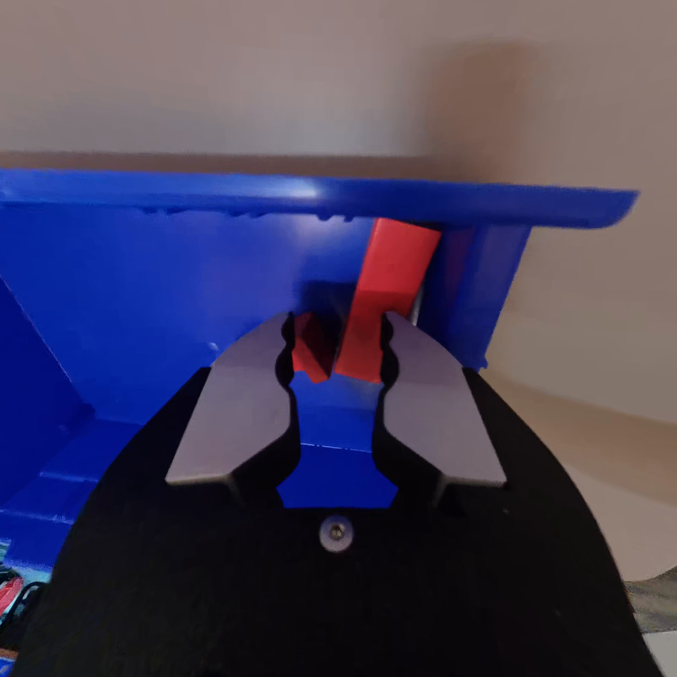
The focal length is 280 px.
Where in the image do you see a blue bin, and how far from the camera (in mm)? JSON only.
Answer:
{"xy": [183, 285], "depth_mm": 168}

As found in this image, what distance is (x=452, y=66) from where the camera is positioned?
104mm

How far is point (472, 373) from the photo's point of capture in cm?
8.9

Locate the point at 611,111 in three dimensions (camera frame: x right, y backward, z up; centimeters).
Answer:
(10.1, -10.5, 8.4)

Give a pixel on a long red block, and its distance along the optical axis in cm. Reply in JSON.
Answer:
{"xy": [395, 263], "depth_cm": 12.8}

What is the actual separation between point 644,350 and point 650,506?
0.161 m

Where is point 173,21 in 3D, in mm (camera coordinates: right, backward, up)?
(-62, -107, 120)

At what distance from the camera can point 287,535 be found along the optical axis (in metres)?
0.049

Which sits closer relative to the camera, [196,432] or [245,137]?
[196,432]

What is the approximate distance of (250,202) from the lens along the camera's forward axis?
0.222 feet

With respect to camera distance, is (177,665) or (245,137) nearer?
(177,665)

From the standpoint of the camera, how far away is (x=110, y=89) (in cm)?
12.2

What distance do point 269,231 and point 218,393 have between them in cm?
9.4

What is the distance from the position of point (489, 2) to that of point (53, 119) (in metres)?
0.186

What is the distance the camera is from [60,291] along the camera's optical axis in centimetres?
18.0

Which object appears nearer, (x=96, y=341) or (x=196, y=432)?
(x=196, y=432)

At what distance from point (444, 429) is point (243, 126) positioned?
14.3 cm

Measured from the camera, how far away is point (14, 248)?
167 mm

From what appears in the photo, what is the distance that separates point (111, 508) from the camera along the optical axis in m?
0.056
